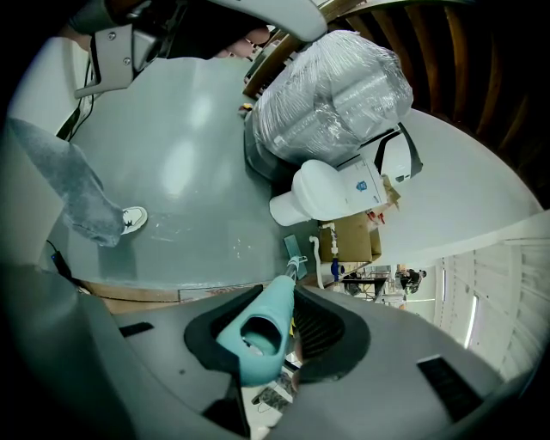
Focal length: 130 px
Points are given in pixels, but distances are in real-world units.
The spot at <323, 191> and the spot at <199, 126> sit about 113.2 cm from each other.
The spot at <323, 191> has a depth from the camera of 79.8 cm.
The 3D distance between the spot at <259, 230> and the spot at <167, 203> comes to 67.1 cm.
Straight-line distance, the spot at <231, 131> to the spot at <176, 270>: 123.9 cm.
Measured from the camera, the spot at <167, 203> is 64.8 cm away.
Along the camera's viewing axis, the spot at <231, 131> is 106.8 cm out.
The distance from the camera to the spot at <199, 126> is 86.9 cm.
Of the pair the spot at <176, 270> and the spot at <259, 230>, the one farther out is the spot at <259, 230>.
